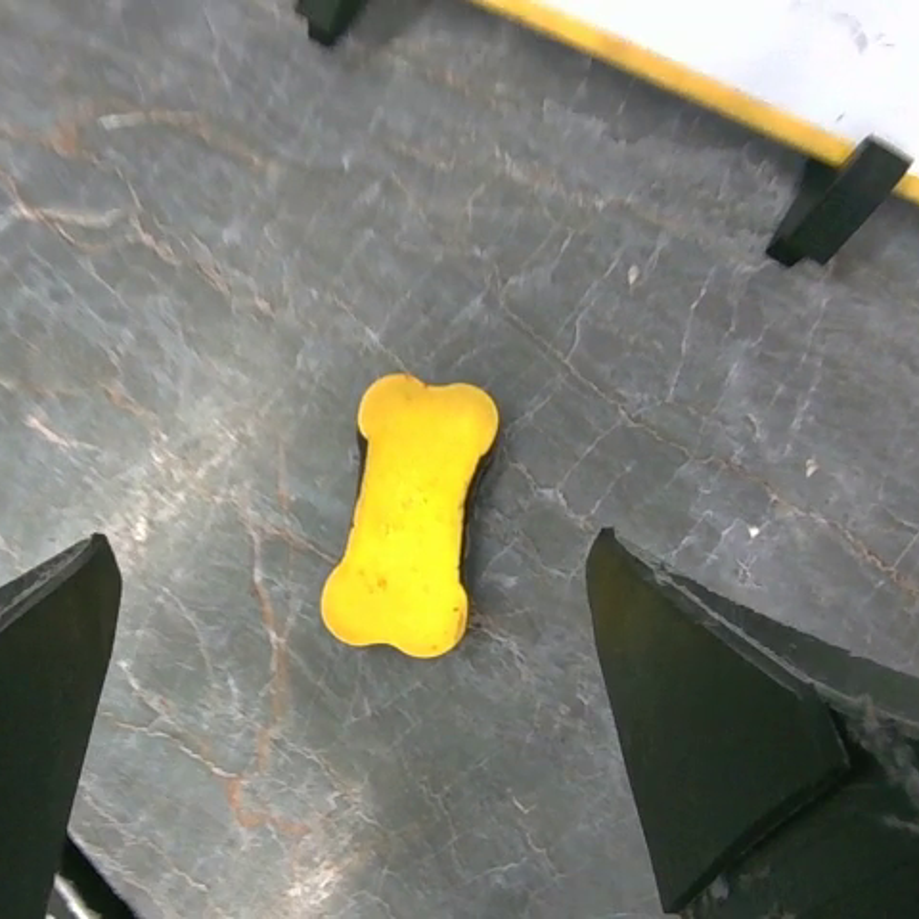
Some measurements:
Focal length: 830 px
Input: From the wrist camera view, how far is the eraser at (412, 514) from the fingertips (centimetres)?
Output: ~6.6 cm.
